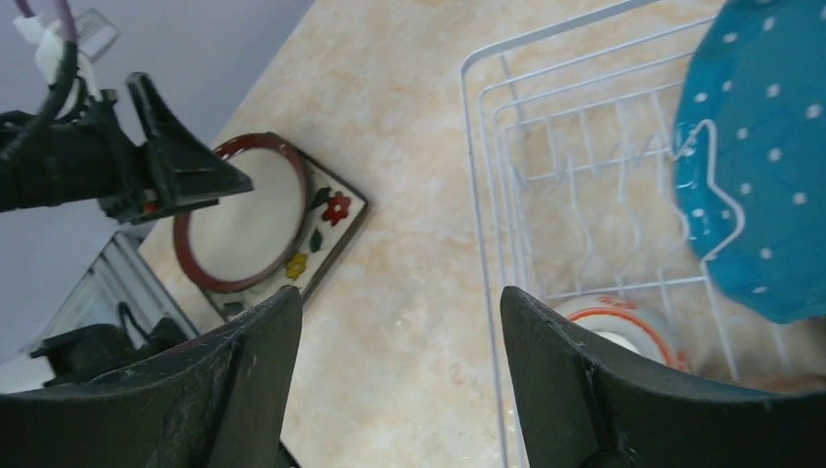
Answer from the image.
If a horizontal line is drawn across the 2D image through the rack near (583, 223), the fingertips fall below it.
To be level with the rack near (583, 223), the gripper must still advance 0.172 m.
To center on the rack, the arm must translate right.
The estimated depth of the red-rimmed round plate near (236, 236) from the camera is 0.516 m.
